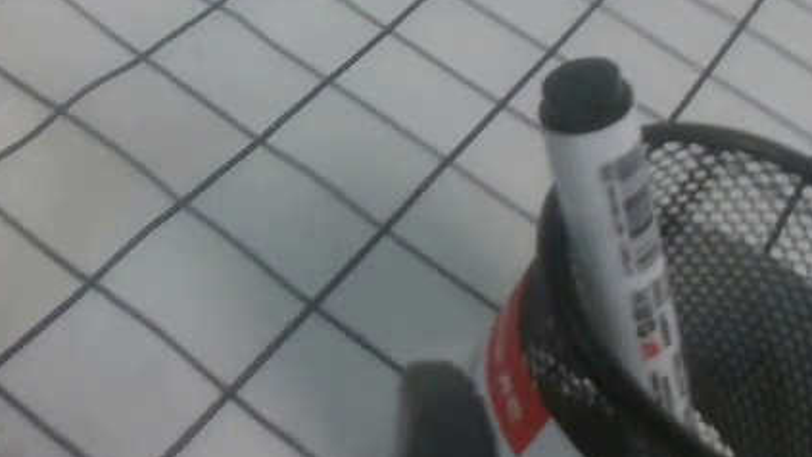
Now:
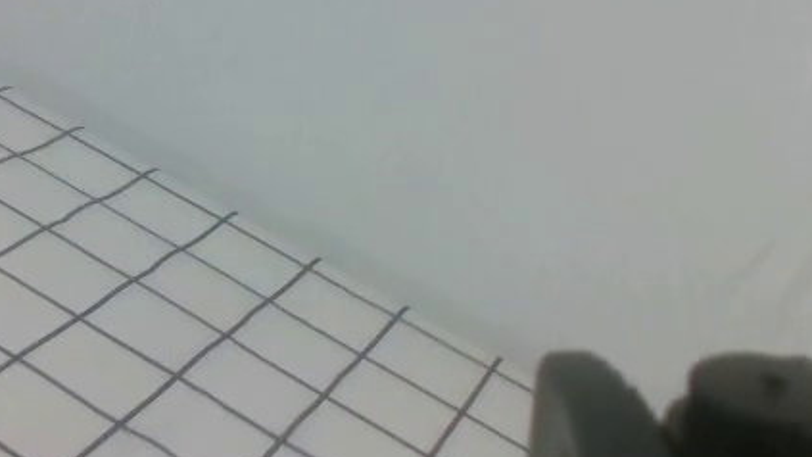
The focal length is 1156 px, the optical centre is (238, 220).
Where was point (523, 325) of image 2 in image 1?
out of view
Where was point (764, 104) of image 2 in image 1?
out of view
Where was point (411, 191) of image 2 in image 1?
out of view
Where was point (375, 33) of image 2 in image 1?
out of view
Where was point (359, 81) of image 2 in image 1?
out of view
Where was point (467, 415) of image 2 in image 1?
out of view
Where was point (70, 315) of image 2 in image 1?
out of view
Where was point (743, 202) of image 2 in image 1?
out of view
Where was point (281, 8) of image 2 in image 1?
out of view
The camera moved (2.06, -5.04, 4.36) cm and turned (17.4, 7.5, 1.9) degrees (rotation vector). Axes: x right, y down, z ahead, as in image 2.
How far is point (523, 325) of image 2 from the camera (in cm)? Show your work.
Match in image 1: out of view, so can't triangulate
Estimated depth ~ 53.5 cm
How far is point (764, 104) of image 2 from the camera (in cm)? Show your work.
Match in image 1: out of view, so can't triangulate
Estimated depth ~ 45.2 cm
